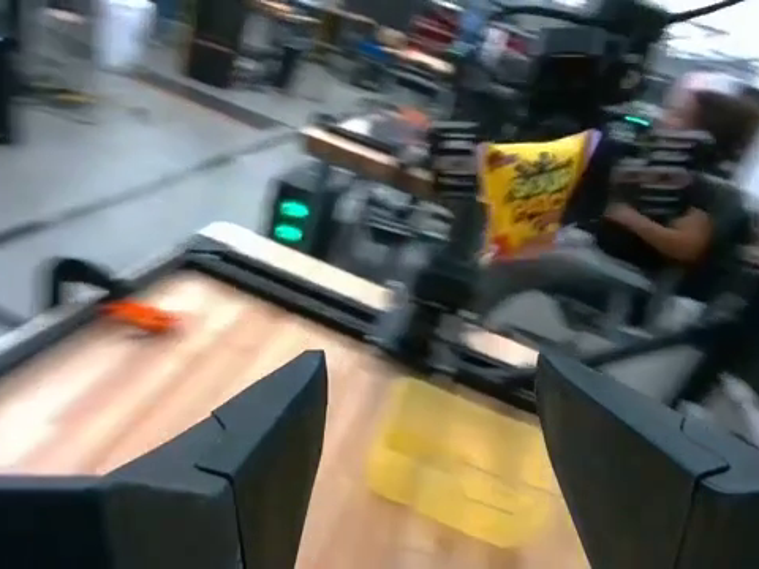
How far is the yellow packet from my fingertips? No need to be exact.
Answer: 24 centimeters
